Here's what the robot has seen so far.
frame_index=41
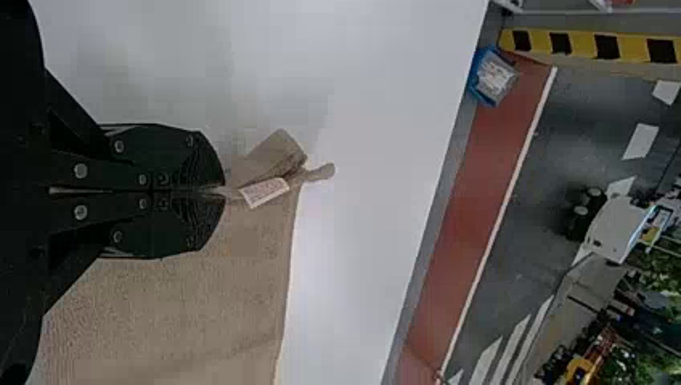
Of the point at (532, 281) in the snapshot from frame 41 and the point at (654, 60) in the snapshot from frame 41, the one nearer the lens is the point at (654, 60) in the snapshot from frame 41.
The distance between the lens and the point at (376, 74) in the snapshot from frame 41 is 0.30 metres.
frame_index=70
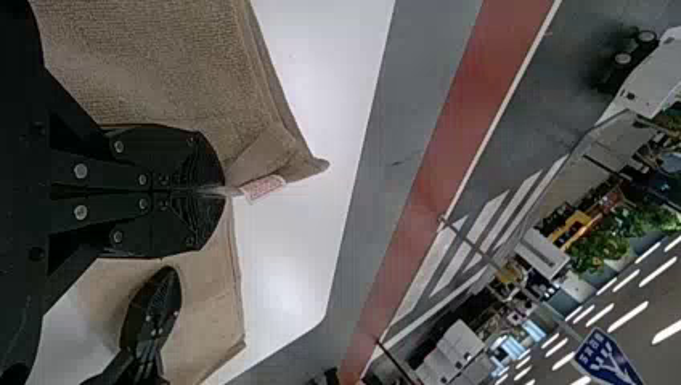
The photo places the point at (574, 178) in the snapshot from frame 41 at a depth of 3.97 metres.
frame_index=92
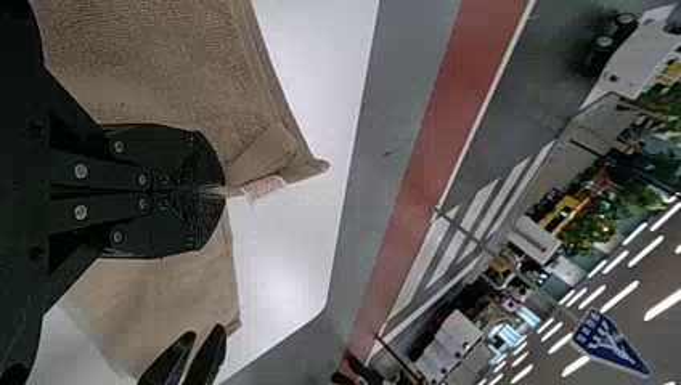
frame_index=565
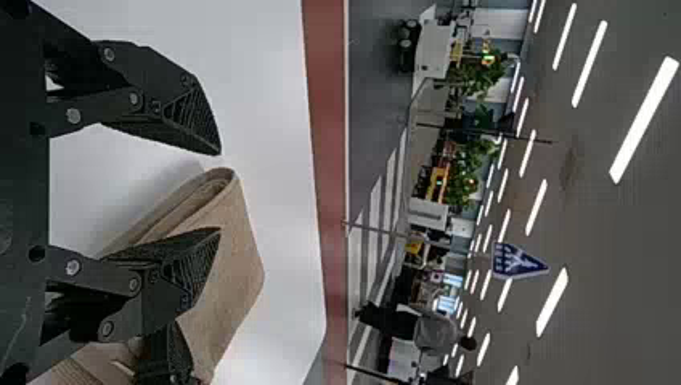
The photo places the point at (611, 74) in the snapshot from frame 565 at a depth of 4.47 metres.
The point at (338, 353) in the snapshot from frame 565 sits 4.84 metres from the camera.
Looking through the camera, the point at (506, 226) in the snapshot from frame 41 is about 3.10 metres away.
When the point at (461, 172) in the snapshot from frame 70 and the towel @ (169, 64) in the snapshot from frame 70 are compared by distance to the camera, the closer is the towel @ (169, 64) in the snapshot from frame 70.
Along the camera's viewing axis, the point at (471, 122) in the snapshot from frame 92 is 2.98 metres out.
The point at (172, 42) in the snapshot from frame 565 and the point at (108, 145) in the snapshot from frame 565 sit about 0.11 metres from each other.
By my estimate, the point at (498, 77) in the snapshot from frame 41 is 1.76 metres from the camera.
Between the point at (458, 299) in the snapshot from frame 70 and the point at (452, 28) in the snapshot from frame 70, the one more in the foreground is the point at (452, 28) in the snapshot from frame 70.
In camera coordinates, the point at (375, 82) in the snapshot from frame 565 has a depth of 4.14 metres.
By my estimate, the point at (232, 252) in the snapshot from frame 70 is 0.50 metres from the camera.
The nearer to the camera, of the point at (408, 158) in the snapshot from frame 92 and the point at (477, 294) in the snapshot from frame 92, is the point at (408, 158) in the snapshot from frame 92.
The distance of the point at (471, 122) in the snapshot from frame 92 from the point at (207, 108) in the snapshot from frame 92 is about 2.97 metres.
